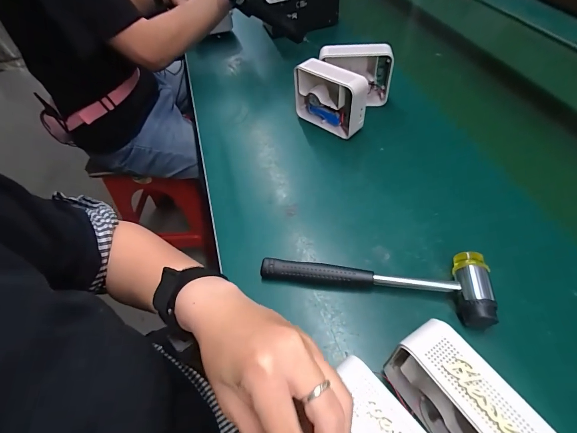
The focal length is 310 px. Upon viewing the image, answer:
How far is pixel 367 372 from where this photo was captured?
0.758 feet

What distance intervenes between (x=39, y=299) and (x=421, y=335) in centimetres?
26.3

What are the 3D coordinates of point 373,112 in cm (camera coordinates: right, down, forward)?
(16.0, -19.6, 58.7)

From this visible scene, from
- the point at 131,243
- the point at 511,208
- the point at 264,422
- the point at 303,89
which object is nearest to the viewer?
the point at 264,422

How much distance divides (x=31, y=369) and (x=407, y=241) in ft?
1.264

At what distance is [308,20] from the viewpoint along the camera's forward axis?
81.3 cm

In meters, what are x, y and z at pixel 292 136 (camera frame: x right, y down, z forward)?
(0.007, -0.144, 0.560)

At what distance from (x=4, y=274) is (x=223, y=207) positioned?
0.976ft

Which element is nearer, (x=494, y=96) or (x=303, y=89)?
(x=303, y=89)

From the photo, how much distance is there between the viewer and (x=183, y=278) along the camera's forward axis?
26.0 centimetres

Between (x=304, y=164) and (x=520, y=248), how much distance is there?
32.7cm

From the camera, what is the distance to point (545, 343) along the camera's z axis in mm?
357

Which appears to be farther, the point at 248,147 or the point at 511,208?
the point at 248,147

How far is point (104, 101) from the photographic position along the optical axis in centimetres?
78.7

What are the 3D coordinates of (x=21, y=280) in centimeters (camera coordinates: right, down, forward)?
(-15.4, 3.7, 17.9)

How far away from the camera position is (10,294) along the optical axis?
171 millimetres

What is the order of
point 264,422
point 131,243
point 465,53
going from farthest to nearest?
point 465,53 > point 131,243 > point 264,422

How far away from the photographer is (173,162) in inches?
33.06

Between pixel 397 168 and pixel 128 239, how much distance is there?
1.298 feet

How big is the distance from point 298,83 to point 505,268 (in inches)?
16.52

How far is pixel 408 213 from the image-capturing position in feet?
1.454

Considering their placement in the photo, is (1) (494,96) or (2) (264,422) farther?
(1) (494,96)

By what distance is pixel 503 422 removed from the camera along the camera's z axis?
204 millimetres
